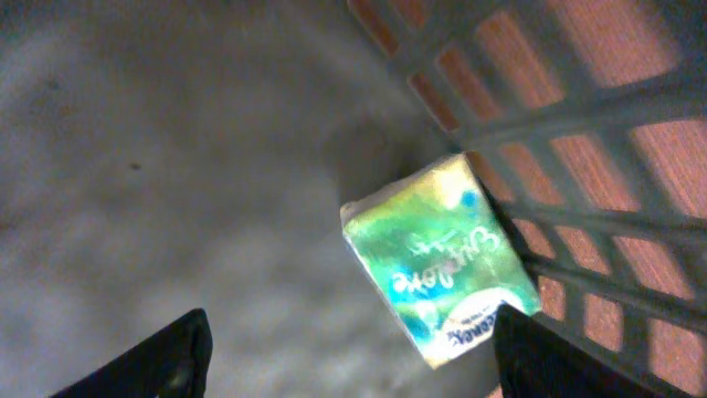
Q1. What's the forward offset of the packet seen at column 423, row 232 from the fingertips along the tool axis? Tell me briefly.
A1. About 40 millimetres, forward only.

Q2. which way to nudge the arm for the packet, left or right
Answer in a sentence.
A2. It's right for the packet.

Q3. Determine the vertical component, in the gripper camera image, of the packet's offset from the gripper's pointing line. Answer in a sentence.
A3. Offset is 5 millimetres up.

